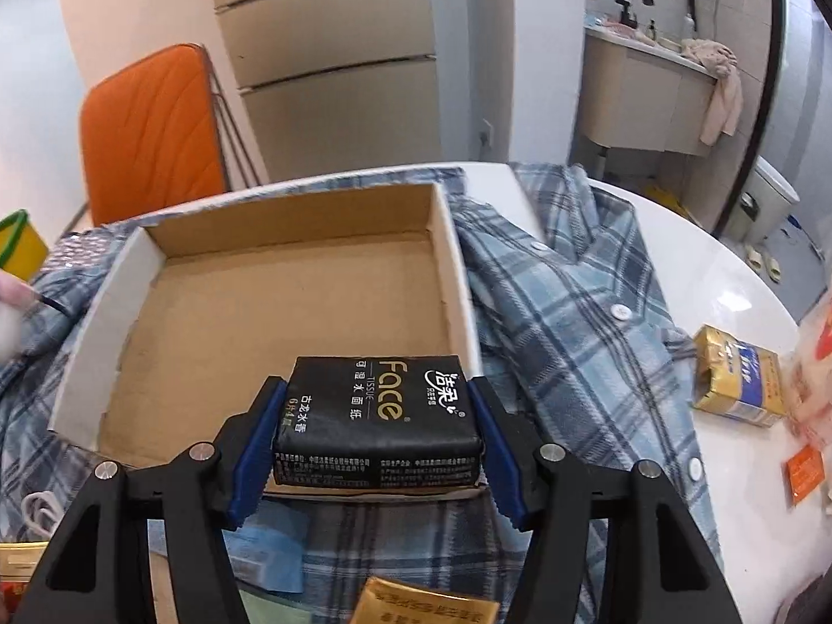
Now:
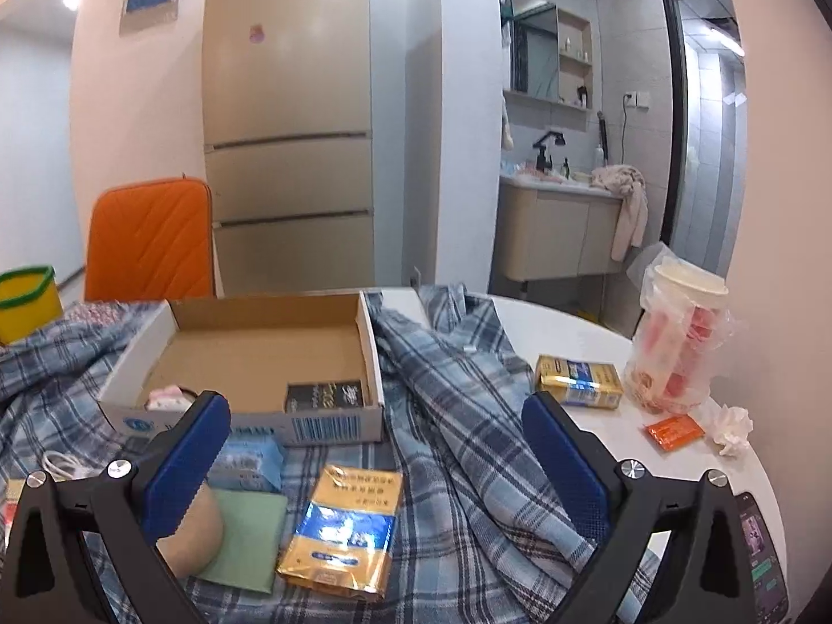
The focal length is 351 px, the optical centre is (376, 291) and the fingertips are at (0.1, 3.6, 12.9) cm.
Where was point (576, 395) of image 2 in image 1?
[741, 410]
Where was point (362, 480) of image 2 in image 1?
[429, 612]
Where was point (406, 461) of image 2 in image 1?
[506, 555]
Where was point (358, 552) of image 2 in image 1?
out of view
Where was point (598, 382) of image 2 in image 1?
[767, 391]
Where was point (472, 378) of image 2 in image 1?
[628, 383]
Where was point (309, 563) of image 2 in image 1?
out of view
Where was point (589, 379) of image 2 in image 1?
[759, 385]
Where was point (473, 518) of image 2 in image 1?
out of view
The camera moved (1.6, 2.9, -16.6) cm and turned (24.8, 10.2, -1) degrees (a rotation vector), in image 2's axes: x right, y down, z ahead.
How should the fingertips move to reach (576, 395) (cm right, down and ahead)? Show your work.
Same point in image 1: (741, 410)
Lens distortion: too large to triangulate
Estimated depth: about 27.4 cm
Right of the camera: about 18.3 cm
Down from the camera: about 9.6 cm
From the fingertips = (right, down, depth) - fingertips = (18.3, 9.6, 27.4) - (0.1, 3.6, 12.9) = (18.2, 6.0, 14.5) cm
Would the fingertips close on that exact spot? no
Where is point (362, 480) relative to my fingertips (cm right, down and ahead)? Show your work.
Same point in image 1: (429, 612)
Lens distortion: too large to triangulate
Estimated depth: about 19.7 cm
Right of the camera: about -0.9 cm
Down from the camera: about 11.9 cm
From the fingertips = (right, down, depth) - fingertips = (-0.9, 11.9, 19.7) - (0.1, 3.6, 12.9) = (-1.0, 8.3, 6.8) cm
Would the fingertips close on that exact spot? no
